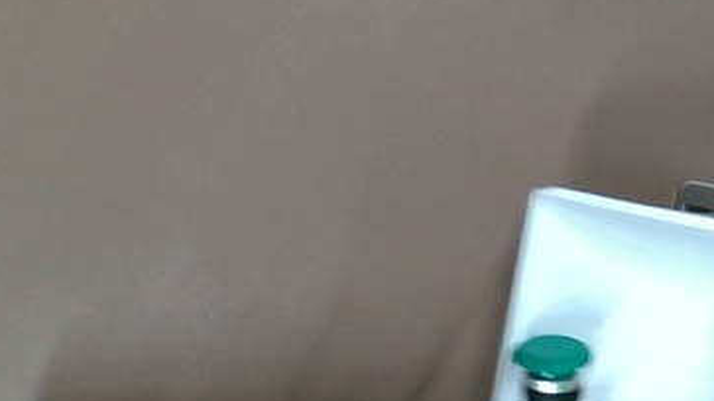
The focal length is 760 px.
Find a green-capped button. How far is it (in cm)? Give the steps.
Location: (545, 356)
Endpoints: (514, 357), (589, 357)
Span in pixels = 589 - 514 = 75 px
Real span ~ 3.9 cm
Depth = focal length * real span / span in pixels = 760 * 3.9 / 75 = 39.5 cm
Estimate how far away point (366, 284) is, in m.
0.47
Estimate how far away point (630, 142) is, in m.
0.45
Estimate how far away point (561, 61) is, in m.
0.44
